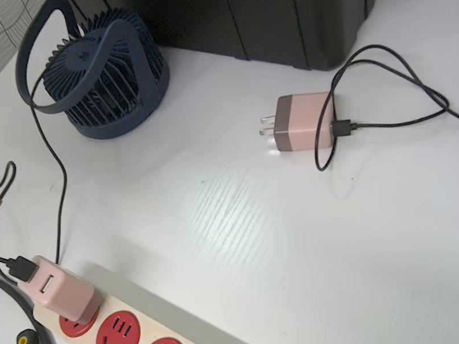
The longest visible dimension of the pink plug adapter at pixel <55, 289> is 5.2 cm.
